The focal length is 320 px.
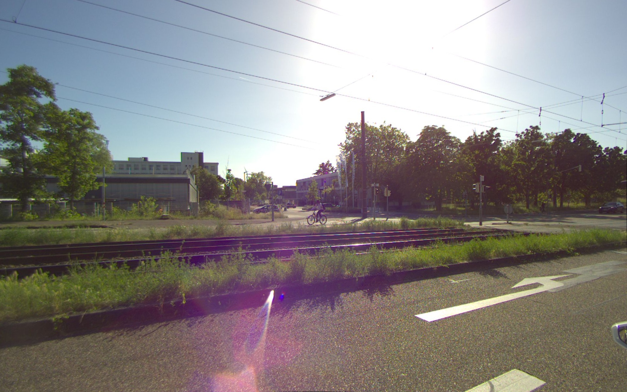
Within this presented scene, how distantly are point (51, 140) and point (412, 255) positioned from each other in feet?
94.8

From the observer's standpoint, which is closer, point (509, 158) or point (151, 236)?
point (151, 236)

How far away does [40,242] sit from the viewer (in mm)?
9340

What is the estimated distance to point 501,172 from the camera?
45024 millimetres

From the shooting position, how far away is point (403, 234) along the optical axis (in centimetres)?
1374

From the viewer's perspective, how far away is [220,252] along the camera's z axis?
829 cm

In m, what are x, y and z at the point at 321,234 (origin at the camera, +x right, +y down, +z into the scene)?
(0.24, 1.44, 13.44)

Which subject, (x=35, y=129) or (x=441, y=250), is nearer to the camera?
(x=441, y=250)

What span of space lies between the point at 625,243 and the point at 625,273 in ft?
22.0

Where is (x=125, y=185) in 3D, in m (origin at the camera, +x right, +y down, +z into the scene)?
(-24.71, -1.63, 41.79)

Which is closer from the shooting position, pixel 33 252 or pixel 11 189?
pixel 33 252

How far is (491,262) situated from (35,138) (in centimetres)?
2804

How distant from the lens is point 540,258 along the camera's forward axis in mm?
8252

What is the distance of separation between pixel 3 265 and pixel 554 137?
75.5 m

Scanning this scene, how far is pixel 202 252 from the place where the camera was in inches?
337

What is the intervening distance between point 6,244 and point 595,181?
8677 cm

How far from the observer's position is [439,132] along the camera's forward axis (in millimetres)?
47989

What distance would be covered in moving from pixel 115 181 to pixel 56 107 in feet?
65.8

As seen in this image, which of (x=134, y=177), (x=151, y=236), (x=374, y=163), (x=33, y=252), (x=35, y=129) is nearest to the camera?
(x=33, y=252)

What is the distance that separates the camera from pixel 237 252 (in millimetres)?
8453

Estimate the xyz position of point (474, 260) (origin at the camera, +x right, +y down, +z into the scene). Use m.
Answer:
(3.64, 1.37, 7.37)

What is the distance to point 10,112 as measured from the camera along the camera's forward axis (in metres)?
19.9

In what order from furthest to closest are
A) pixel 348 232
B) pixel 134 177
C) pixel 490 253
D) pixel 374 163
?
pixel 374 163 → pixel 134 177 → pixel 348 232 → pixel 490 253
